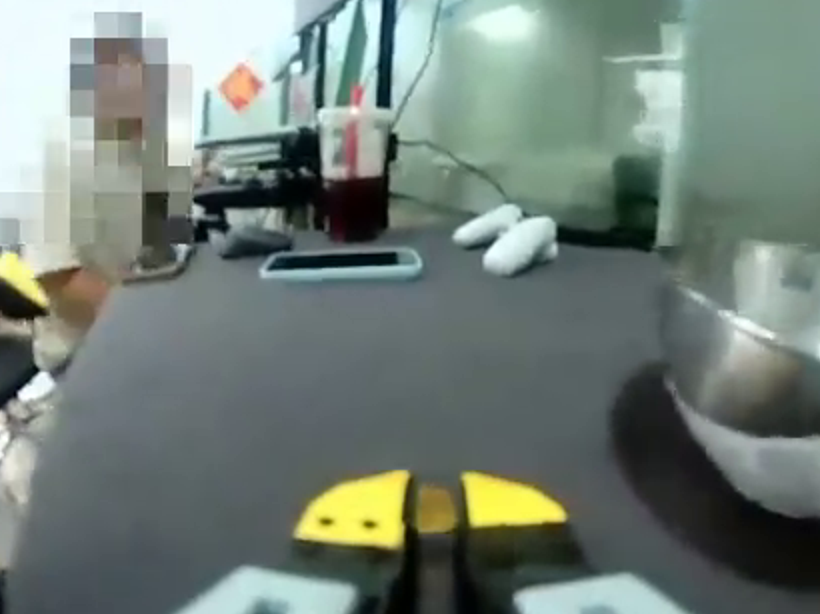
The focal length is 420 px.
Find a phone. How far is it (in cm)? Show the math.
Location: (363, 263)
Endpoints: (260, 269), (420, 262)
Size in the image = √((420 − 260)² + (269 − 262)²) = 160 px
Actual size ≈ 16.9 cm
Depth = focal length × actual size / size in the image = 420 × 16.9 / 160 = 44.4 cm
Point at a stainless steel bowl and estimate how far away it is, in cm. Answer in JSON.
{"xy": [793, 309], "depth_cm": 16.2}
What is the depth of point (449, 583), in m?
0.11
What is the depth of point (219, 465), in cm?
15.4
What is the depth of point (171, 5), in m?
2.01
